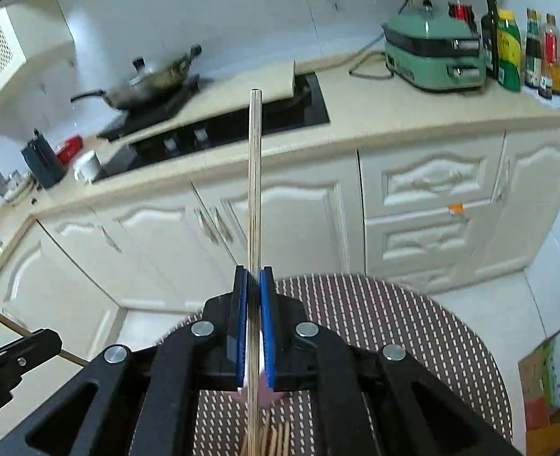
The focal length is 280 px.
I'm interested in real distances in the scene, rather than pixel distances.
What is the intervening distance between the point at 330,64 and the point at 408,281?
81.6 cm

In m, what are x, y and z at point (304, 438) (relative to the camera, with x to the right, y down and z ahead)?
(0.036, 0.252, 0.265)

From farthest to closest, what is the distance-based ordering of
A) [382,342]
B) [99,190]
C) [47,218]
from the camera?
[47,218] > [99,190] > [382,342]

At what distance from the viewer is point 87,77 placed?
36.35 inches

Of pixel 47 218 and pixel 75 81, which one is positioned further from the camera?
pixel 75 81

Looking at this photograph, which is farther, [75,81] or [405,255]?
[75,81]

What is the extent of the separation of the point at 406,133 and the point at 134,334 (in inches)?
55.86

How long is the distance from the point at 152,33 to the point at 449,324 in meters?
1.245

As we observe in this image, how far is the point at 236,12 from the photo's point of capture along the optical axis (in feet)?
2.540

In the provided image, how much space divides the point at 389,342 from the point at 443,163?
442 mm

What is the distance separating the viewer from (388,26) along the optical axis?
2.049 ft

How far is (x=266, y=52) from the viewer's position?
35.10 inches

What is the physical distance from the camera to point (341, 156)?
1.878 feet

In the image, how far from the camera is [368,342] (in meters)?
0.336

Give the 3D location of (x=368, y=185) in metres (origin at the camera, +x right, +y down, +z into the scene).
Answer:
(0.206, -0.095, 0.624)

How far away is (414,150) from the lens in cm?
54.6

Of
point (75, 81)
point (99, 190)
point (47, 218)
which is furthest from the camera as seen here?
point (75, 81)

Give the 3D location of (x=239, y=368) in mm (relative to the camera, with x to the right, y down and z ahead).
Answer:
(-10, 39, 70)

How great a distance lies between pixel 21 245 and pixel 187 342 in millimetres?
1160

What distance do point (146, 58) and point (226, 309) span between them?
1192 millimetres

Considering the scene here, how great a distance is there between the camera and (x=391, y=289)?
382 millimetres

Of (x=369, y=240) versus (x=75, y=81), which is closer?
(x=369, y=240)

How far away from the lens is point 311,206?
0.679 metres
